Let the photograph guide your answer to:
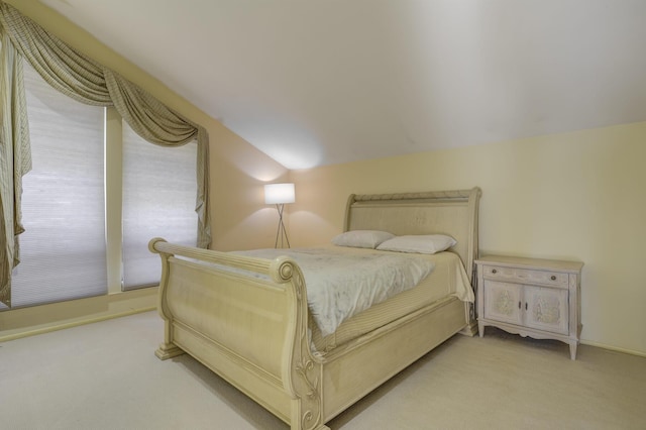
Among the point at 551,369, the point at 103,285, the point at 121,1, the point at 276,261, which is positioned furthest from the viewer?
the point at 103,285

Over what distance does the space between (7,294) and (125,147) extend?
65.0 inches

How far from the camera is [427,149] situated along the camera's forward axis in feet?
11.3

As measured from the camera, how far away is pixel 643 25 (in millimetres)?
1746

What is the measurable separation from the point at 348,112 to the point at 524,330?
2490 millimetres

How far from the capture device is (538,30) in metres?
1.92

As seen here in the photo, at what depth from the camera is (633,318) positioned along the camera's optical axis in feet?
7.82

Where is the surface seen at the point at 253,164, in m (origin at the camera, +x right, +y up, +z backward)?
(-1.00, 0.74, -4.55)

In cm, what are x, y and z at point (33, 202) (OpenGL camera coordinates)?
(-258, 11, -280)

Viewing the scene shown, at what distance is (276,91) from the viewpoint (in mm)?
3252

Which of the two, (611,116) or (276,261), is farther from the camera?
(611,116)

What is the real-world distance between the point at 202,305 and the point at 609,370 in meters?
2.76

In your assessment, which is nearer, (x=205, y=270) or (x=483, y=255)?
(x=205, y=270)

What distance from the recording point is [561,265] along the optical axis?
238cm

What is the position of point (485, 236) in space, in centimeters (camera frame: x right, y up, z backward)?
(157, -21, -305)

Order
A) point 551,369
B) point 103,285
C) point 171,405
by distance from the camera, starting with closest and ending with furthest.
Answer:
point 171,405 → point 551,369 → point 103,285

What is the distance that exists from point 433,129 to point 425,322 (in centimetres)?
185

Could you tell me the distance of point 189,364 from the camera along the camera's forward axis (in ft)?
7.41

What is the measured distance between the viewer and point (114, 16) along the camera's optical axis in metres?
2.86

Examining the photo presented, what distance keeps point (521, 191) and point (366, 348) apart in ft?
6.93

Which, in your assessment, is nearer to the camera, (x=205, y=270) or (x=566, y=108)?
(x=205, y=270)

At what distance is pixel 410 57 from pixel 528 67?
0.81m

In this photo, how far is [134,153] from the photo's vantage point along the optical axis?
11.2 ft
